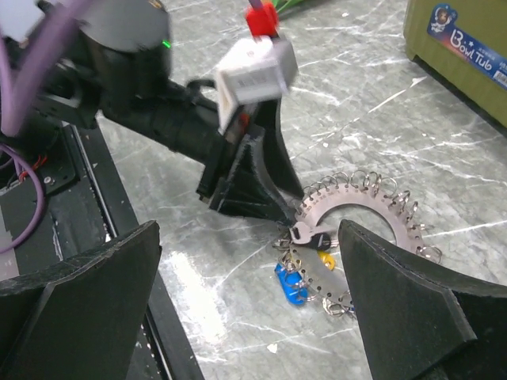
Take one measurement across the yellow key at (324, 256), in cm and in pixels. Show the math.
True size ≈ 2.2 cm
Edge pixels: (319, 251), (334, 266)
Apparent size = √((334 − 319)² + (266 − 251)²) = 21 px
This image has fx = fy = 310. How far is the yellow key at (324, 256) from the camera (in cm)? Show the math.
Depth = focal length × true size / apparent size = 310 × 2.2 / 21 = 32.5 cm
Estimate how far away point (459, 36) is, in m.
0.334
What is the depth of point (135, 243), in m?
0.120
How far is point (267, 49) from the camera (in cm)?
20.0
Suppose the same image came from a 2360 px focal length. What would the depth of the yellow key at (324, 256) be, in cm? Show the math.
Depth = focal length × true size / apparent size = 2360 × 2.2 / 21 = 247.2 cm
